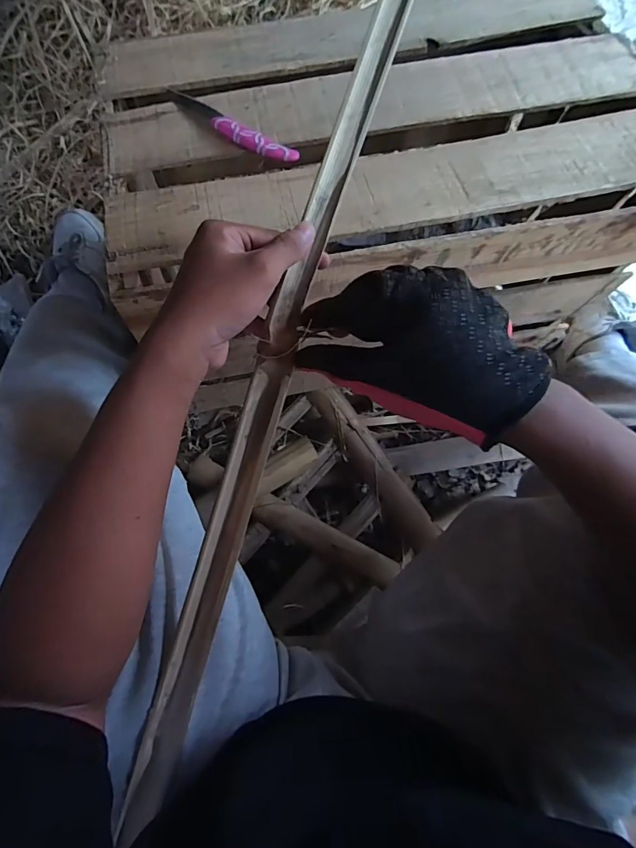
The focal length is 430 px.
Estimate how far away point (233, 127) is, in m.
0.437
